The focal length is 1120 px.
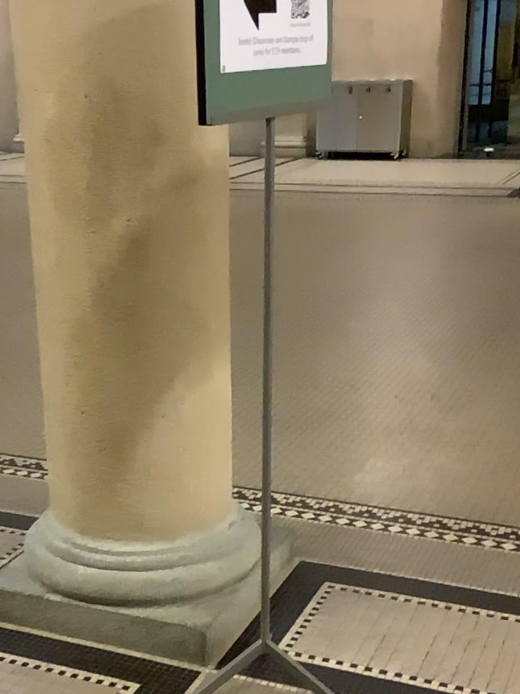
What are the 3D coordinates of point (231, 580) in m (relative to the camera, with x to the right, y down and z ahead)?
(-0.08, 0.66, 3.13)

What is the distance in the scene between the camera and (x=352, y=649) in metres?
3.02

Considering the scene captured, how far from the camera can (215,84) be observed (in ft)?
7.26

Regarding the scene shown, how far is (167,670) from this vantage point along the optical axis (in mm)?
2889

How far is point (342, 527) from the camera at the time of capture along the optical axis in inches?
150

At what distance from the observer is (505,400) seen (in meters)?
5.06

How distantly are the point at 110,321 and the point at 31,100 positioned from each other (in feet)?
1.88

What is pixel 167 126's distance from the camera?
2.79m

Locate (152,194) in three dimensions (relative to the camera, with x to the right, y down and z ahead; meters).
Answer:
(-0.27, -0.38, 2.83)

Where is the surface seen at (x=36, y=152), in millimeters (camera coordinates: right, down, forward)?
(-559, -483, 2827)

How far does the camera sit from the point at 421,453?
14.7 feet

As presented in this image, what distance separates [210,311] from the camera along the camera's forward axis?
118 inches

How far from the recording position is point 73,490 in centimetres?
309
